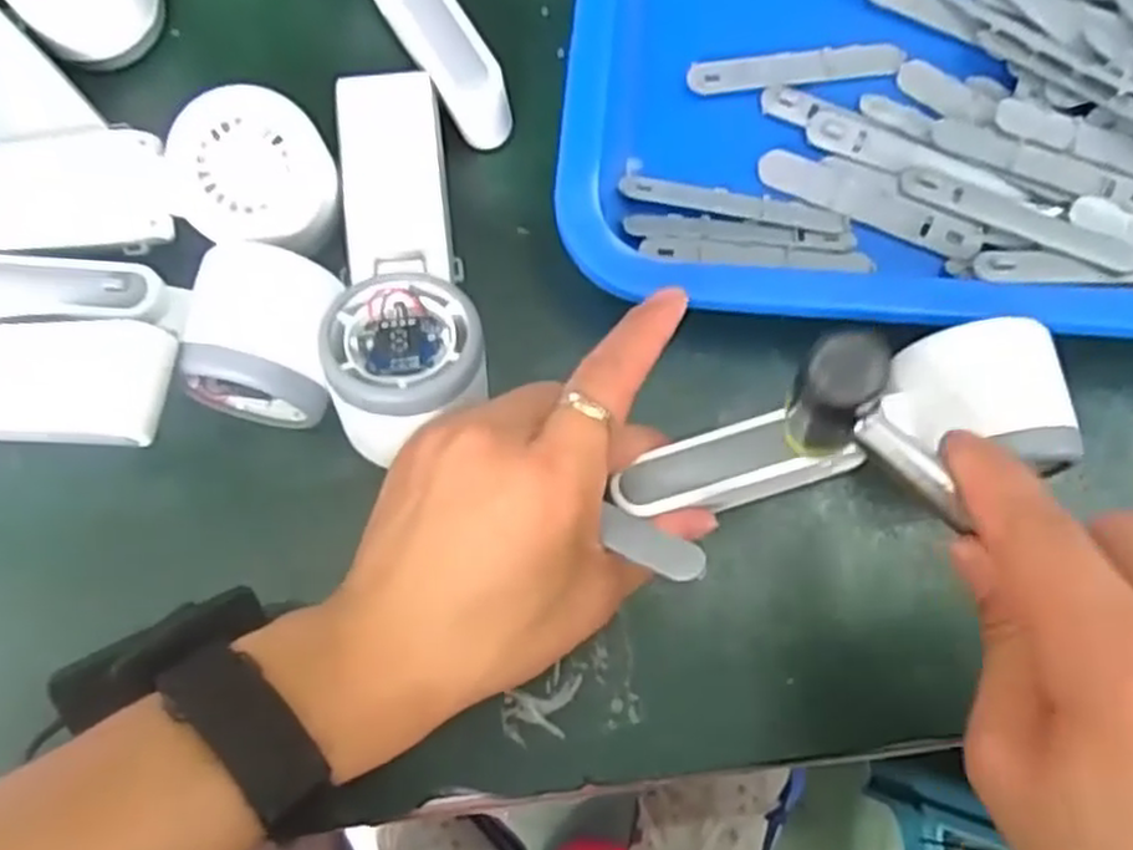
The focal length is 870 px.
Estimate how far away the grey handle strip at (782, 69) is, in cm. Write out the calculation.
Endpoints: (685, 82), (903, 57)
Real size ~ 9.5 cm
Size in pixels = sqrt((903 - 685)**2 + (82 - 57)**2) = 219 px
Depth = focal length * real size / size in pixels = 870 * 9.5 / 219 = 37.7 cm
